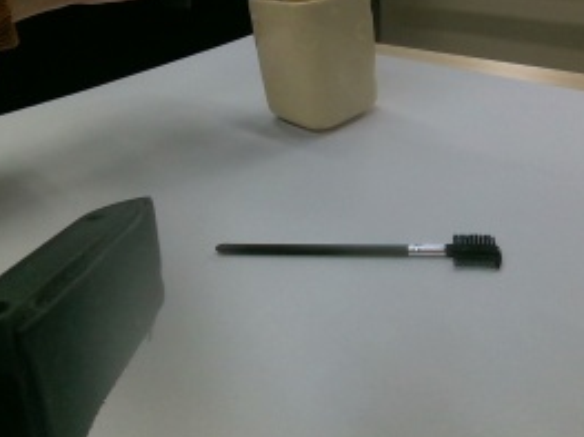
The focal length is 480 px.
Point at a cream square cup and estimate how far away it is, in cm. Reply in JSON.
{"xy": [314, 27], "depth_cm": 36.8}
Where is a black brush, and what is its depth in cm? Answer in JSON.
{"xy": [474, 251], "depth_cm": 26.1}
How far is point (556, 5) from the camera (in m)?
1.42
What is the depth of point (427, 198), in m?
0.32
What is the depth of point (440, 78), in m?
0.50
